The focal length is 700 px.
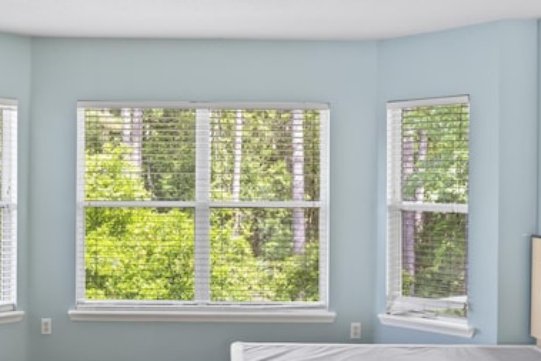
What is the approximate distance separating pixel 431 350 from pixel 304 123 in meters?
1.80

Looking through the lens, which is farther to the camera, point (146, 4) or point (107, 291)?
point (107, 291)

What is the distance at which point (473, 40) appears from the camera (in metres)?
4.73

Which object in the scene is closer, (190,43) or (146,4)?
(146,4)

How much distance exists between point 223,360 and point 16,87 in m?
2.46

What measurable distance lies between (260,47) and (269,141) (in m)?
0.68

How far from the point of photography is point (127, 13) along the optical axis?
168 inches

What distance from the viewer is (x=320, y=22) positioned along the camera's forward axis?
179 inches

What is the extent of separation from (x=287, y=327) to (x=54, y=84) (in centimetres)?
243

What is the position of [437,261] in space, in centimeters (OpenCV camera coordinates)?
(112, 55, 488)

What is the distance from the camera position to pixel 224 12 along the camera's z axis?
426 centimetres

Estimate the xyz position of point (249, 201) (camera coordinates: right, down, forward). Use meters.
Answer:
(-0.16, 0.16, 5.11)

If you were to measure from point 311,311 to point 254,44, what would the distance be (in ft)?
6.44

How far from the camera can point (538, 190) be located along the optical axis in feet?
15.2

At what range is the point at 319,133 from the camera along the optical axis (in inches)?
203

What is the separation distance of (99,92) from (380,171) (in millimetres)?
2104

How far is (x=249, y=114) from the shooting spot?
5.10 meters

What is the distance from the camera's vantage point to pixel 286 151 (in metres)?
5.14

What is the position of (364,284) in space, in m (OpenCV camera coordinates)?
(0.67, 0.75, 5.14)

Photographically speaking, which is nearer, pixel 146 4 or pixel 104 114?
pixel 146 4

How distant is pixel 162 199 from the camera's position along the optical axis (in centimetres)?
505
